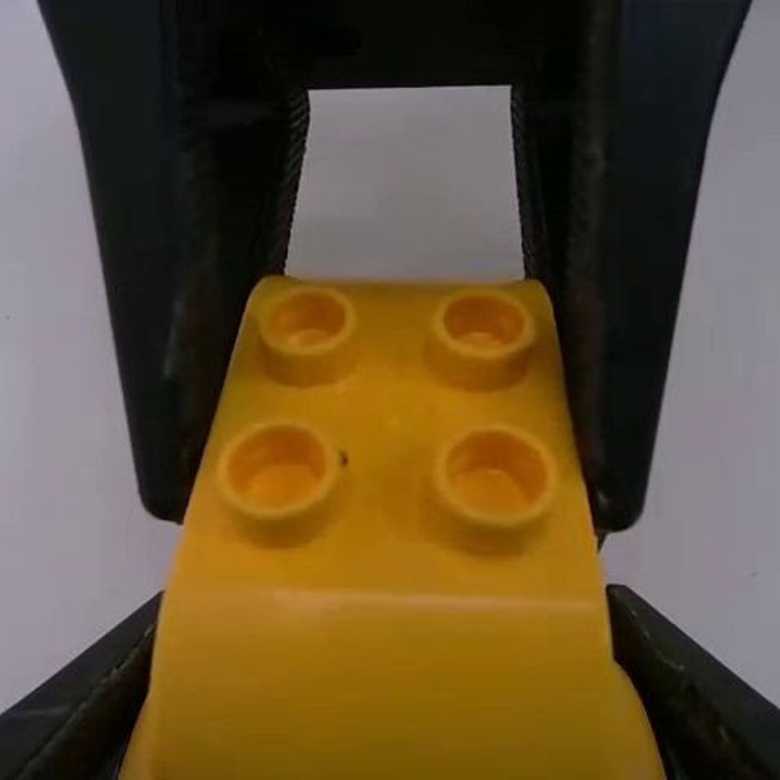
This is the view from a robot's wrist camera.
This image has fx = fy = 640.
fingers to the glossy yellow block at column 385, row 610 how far Around 4.4 centimetres
